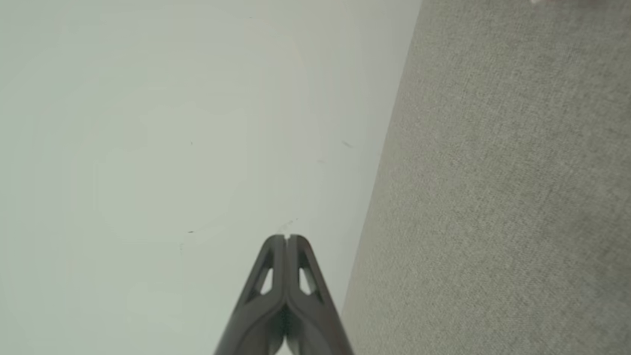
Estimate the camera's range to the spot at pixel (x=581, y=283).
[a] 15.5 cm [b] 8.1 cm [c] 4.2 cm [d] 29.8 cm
a
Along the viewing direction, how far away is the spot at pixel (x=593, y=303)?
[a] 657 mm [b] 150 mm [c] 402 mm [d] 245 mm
b
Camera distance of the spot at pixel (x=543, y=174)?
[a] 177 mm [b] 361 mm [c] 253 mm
a
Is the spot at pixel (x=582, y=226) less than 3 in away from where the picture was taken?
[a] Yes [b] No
b
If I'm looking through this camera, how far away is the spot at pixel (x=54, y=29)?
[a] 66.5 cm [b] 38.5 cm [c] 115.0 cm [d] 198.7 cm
b
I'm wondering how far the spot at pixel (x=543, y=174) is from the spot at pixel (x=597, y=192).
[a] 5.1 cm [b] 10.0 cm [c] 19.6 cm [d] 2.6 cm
d
